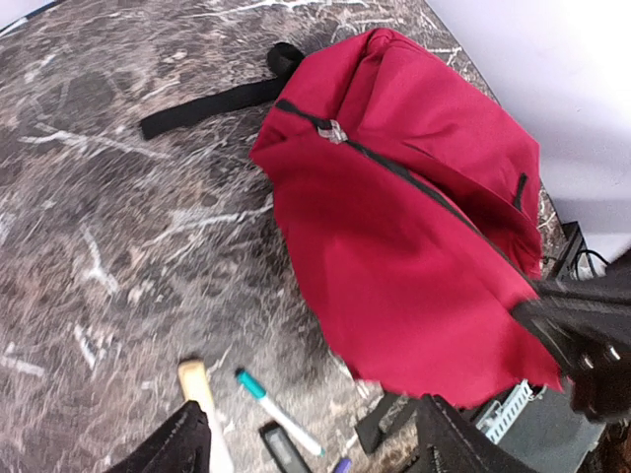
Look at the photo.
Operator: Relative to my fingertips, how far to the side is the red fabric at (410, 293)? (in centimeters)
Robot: right: 5.1 cm
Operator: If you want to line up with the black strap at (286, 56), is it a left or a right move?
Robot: left
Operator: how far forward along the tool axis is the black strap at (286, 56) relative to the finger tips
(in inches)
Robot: 13.1 in
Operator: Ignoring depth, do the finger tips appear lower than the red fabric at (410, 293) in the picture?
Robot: yes
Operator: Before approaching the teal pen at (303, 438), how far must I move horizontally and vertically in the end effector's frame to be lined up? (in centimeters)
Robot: left: 0.7 cm, then down: 21.2 cm
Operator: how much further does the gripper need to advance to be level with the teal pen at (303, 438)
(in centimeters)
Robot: 12.6 cm
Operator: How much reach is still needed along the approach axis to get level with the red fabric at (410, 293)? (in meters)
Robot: 0.081 m
